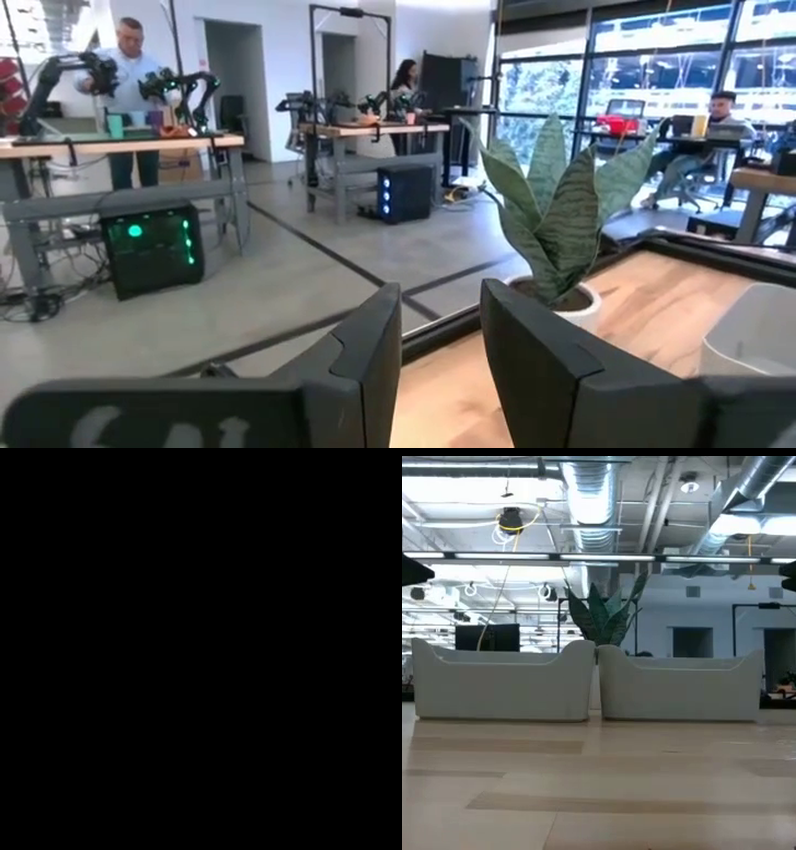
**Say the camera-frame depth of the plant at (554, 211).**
1.1 ft

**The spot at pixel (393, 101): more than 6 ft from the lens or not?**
Yes

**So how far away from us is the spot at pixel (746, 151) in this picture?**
10.7 ft

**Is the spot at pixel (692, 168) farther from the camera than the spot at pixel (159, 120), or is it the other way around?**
The spot at pixel (692, 168)

